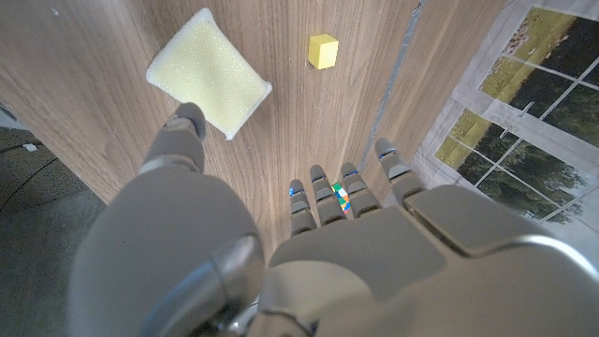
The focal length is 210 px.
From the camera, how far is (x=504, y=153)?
483mm

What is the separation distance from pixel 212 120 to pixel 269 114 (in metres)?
0.083

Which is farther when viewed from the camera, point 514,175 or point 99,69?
point 514,175

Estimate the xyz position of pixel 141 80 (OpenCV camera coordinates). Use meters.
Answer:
(-0.144, -0.081, 0.195)

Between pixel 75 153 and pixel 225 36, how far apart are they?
0.183 metres

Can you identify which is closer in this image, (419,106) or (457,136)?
(419,106)

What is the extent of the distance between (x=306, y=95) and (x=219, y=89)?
0.132 m

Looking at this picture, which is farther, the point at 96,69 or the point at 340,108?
the point at 340,108

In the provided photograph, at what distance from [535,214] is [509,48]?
0.339 meters

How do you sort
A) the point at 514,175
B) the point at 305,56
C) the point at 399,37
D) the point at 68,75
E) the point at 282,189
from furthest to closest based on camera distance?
the point at 514,175, the point at 282,189, the point at 399,37, the point at 305,56, the point at 68,75

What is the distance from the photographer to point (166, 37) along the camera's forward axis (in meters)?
0.184

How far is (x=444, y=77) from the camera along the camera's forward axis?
469mm

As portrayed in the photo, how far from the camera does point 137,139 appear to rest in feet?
0.748

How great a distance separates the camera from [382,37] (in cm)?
31.0

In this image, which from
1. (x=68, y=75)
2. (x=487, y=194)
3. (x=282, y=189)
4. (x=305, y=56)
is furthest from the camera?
(x=487, y=194)

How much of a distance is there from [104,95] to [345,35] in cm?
27.5

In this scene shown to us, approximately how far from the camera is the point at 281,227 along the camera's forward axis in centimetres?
53.6

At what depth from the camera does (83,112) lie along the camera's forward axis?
0.622 ft

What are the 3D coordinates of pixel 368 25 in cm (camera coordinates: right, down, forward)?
(9.9, -18.5, 28.3)

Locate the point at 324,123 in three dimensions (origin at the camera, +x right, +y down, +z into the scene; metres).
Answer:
(0.051, -0.081, 0.364)

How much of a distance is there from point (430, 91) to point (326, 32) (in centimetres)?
35.6

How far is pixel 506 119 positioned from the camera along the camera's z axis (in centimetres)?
46.0

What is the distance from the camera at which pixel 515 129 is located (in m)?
0.452
